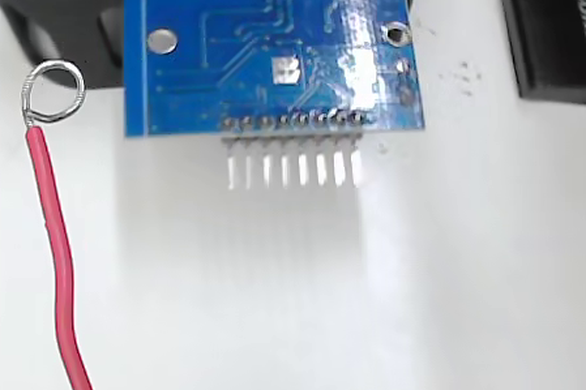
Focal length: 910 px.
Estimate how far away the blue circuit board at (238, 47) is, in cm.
27.5
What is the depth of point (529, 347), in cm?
31.5
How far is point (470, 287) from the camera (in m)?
0.32
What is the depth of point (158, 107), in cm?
25.8
